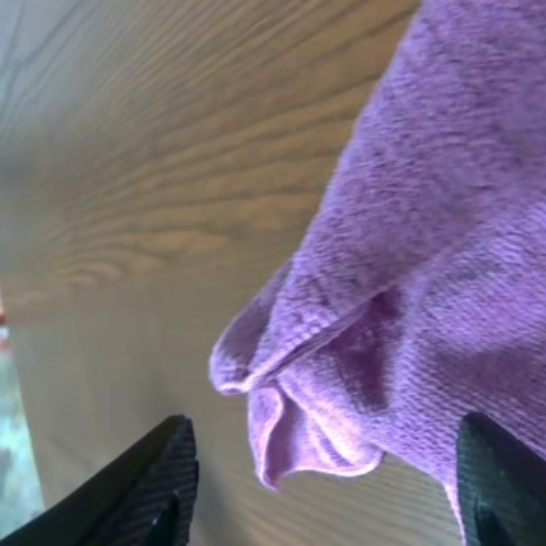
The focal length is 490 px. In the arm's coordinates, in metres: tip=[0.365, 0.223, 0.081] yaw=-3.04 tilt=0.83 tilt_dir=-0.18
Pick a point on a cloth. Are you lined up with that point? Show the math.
Cloth: pixel (542, 278)
Spot straight below the gripper: (509, 349)
Error right in the image: about 0.005 m
Error up in the image: about 0.023 m
Image right, in the arm's axes = (cos(yaw), sin(yaw)) = (cos(-3.04), sin(-3.04)) = (-0.995, -0.101)
Image up, in the arm's axes = (-sin(yaw), cos(yaw)) = (0.101, -0.995)
Move = error right * image right + error up * image up = 0.005 * (-0.995, -0.101) + 0.023 * (0.101, -0.995) = (-0.003, -0.023) m
Goal = tip + move = (0.365, 0.223) + (-0.003, -0.023) = (0.362, 0.200) m
Length of the move = sqrt((-0.003)^2 + (-0.023)^2) = 0.023 m
Lined up (within 0.02 m)? 0.023 >= 0.02, so no
